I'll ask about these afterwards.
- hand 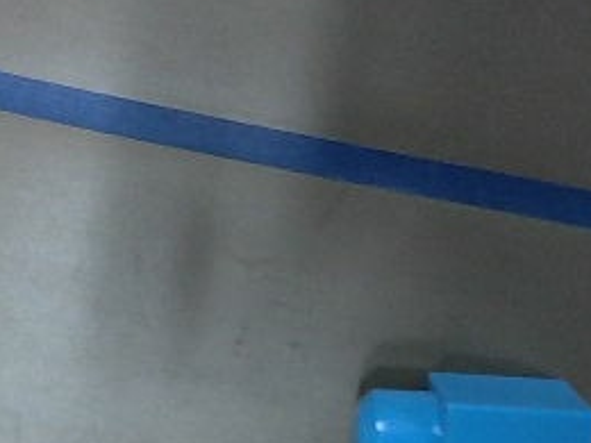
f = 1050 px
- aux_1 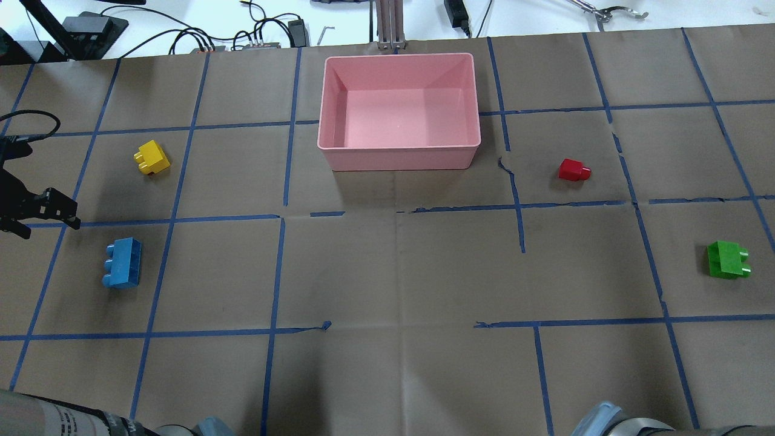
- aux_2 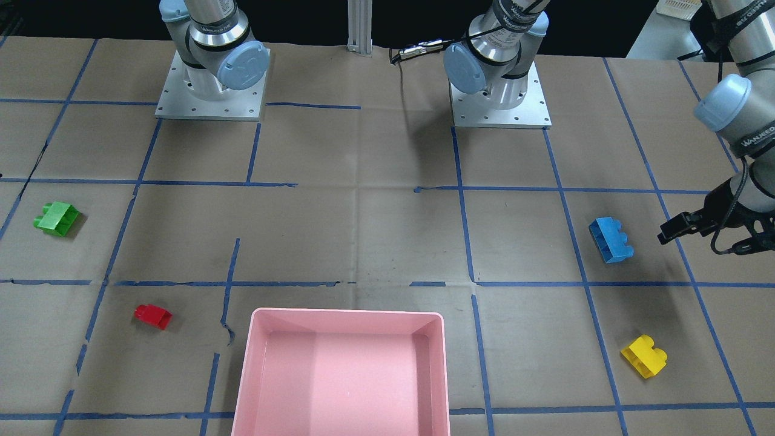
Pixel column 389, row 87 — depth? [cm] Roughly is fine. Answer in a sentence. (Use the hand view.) The z-distance from the camera to pixel column 389, row 87 is 27 centimetres.
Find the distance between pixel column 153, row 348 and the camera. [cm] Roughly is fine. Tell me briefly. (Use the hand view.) Pixel column 153, row 348 sits 27 centimetres from the camera.
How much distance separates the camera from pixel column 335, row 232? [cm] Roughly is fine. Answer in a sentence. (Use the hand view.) The distance from the camera to pixel column 335, row 232 comes out to 27 centimetres.
